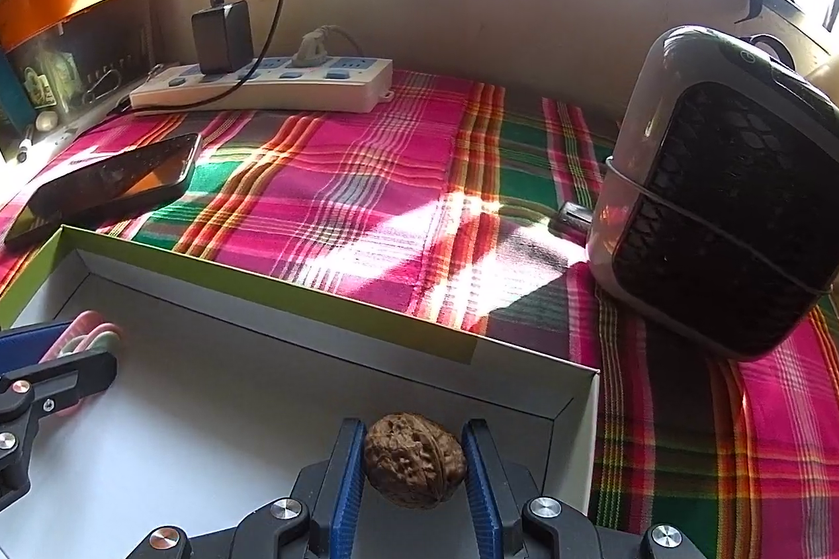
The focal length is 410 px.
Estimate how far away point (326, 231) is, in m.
0.194
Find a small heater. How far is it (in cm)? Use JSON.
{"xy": [742, 188], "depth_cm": 10.3}
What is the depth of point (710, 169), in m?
0.107
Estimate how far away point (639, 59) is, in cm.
28.5
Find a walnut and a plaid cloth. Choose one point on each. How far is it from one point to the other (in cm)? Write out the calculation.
Walnut: at (411, 459), depth: about 9.9 cm
Plaid cloth: at (418, 206), depth: about 20.8 cm
Difference across the image: about 9.7 cm
Depth difference = 20.8 - 9.9 = 10.9 cm
Total distance = sqrt(difference across the image^2 + depth difference^2) = sqrt(9.7^2 + 10.9^2) = 14.6 cm
